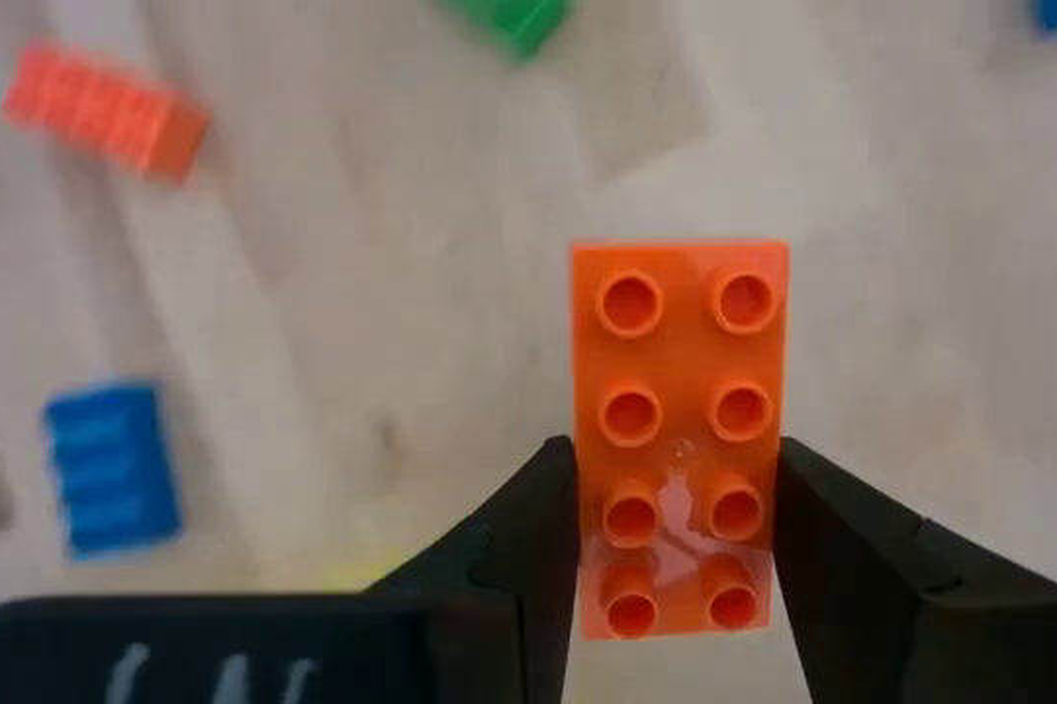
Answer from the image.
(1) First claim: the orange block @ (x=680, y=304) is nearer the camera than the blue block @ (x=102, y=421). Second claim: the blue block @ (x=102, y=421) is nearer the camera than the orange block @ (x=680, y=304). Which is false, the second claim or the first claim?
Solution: the second claim
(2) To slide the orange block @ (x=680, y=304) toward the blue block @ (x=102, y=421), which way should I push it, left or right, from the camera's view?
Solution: left
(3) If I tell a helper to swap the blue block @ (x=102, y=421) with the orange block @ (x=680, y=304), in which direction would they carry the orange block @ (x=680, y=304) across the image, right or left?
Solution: left
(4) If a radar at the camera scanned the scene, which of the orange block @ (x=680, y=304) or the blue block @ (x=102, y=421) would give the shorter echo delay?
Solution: the orange block
